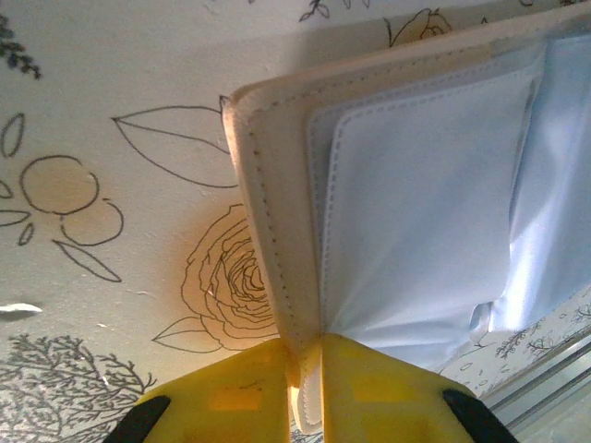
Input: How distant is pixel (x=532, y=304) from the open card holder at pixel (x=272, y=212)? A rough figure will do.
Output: Approximately 10cm
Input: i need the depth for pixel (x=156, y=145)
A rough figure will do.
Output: Approximately 6cm
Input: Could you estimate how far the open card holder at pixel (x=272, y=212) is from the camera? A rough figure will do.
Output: Approximately 7cm
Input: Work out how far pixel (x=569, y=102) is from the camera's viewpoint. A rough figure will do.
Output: Approximately 9cm
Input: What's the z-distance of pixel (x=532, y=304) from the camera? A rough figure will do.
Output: Approximately 12cm
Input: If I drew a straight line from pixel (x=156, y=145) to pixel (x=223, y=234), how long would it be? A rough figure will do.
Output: Approximately 2cm
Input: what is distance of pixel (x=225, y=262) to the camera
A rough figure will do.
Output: Approximately 8cm
